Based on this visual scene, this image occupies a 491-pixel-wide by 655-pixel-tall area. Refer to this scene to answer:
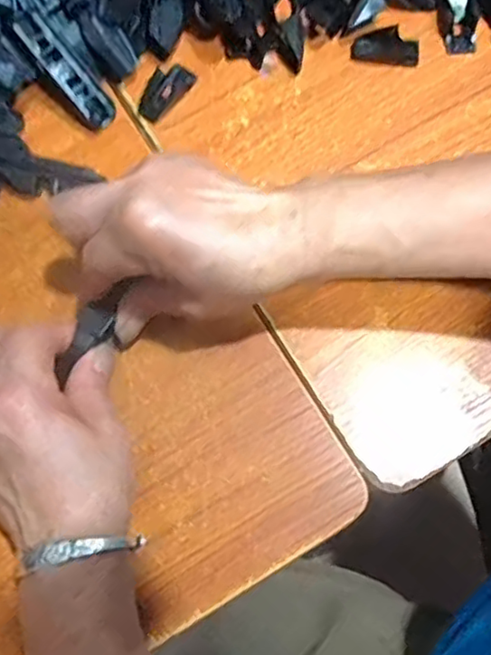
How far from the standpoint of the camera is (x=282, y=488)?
336mm

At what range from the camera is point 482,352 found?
0.352m

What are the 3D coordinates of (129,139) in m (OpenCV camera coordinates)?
(-0.071, -0.116, 0.406)

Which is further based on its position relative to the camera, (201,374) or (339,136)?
(339,136)

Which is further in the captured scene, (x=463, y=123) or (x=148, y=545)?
(x=463, y=123)

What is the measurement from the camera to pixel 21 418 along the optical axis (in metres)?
0.284

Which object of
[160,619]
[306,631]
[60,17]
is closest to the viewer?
[160,619]

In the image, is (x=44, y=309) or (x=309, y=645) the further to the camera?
(x=309, y=645)

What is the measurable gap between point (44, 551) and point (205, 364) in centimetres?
13.1

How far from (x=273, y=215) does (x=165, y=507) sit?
0.164 m

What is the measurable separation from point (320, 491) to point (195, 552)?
74 millimetres

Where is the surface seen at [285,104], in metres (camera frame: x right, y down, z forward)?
(0.026, -0.139, 0.409)

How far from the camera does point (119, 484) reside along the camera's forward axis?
0.974 ft

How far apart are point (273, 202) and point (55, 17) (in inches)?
7.88

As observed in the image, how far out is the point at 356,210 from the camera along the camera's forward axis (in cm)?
29.3

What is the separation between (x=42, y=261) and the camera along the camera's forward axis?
15.15 inches

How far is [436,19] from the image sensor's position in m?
0.417

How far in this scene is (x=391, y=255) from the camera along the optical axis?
0.294 meters

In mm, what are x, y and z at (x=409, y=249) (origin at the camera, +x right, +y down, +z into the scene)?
(76, -36, 291)

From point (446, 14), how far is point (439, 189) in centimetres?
19.3

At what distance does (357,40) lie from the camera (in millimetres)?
417

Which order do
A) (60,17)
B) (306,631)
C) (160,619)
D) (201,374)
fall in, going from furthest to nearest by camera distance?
1. (306,631)
2. (60,17)
3. (201,374)
4. (160,619)

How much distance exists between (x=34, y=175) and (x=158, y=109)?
0.287ft
